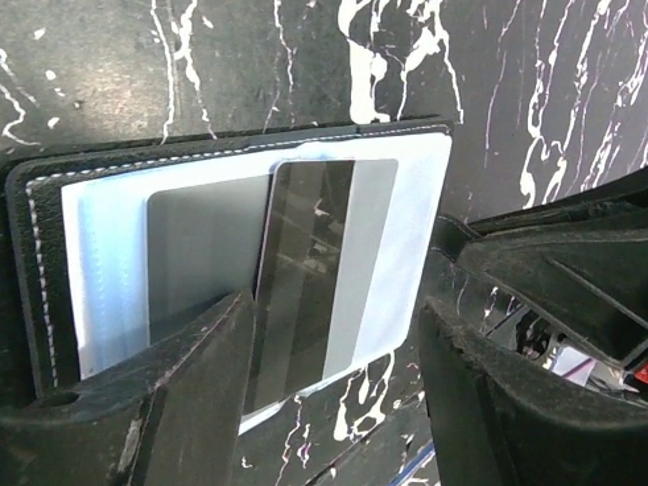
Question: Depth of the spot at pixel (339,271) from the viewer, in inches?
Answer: About 7.3 in

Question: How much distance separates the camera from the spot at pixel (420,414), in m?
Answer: About 0.316 m

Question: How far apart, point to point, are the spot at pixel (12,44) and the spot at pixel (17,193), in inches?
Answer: About 1.1 in

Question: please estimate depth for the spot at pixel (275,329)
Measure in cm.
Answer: About 17.2 cm

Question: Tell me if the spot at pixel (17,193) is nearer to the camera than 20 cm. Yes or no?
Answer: Yes

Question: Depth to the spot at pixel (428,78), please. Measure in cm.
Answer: About 18.8 cm

